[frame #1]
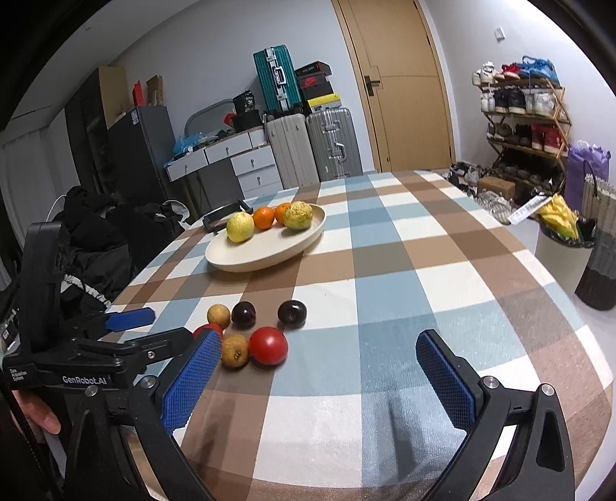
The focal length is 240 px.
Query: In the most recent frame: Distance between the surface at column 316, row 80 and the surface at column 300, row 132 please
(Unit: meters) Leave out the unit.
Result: 0.51
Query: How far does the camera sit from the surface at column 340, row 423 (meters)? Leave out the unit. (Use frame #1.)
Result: 0.12
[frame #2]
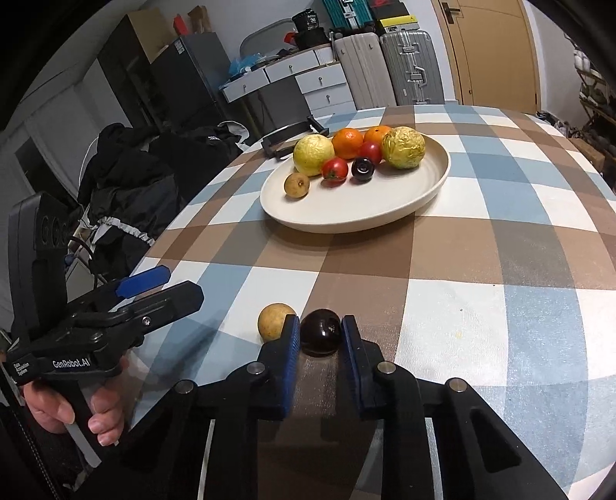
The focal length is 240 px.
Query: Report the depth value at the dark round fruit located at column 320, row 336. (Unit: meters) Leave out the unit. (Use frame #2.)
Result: 0.12
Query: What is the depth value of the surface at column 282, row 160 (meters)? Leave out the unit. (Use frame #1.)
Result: 1.68
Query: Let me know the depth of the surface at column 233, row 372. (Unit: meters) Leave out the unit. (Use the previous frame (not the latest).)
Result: 0.17
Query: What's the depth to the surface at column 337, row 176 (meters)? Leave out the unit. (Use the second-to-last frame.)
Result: 1.74
